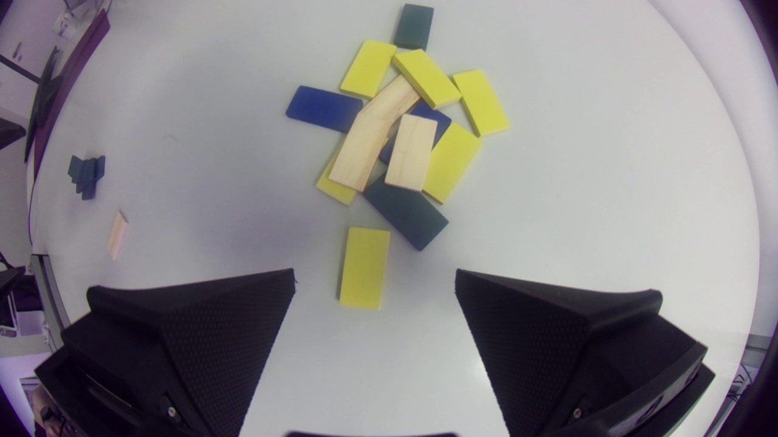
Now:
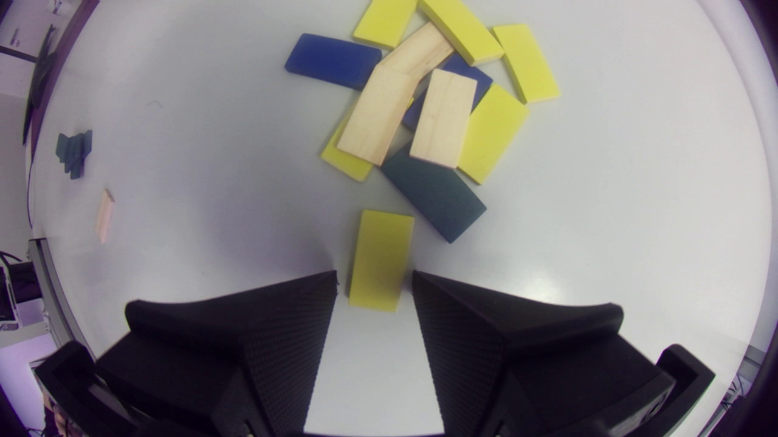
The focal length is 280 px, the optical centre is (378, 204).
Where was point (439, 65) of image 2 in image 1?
[407, 111]
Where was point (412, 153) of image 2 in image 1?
[386, 181]
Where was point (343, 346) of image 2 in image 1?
[335, 345]
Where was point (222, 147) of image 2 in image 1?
[233, 178]
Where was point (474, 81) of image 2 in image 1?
[435, 122]
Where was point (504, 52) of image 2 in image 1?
[461, 95]
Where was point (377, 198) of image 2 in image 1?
[361, 218]
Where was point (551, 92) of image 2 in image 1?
[501, 125]
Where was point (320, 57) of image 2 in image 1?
[314, 105]
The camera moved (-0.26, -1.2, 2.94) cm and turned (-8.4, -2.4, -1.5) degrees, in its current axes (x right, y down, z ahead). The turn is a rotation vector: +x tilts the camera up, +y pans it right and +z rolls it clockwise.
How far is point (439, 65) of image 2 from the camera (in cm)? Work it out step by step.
Match in image 1: (407, 111)
Lens distortion: too large to triangulate
Depth ≈ 11.1 cm
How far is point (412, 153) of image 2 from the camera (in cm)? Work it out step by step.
Match in image 1: (386, 181)
Lens distortion: small
Without the rotation = (386, 181) rotated by (8.4, 2.4, 1.5) degrees = (399, 139)
Shift in y = 139 − 153 = -14 px
Pixels from centre = 139 − 204 = -65 px
Depth = (focal length × move down − pixels from centre × move ahead) ÷ shift = (280 × (-1.2) − (-65) × 2.94) ÷ (-14) = (-336 − (-191.1)) ÷ (-14) = -144.9 ÷ (-14) = 10.3 cm
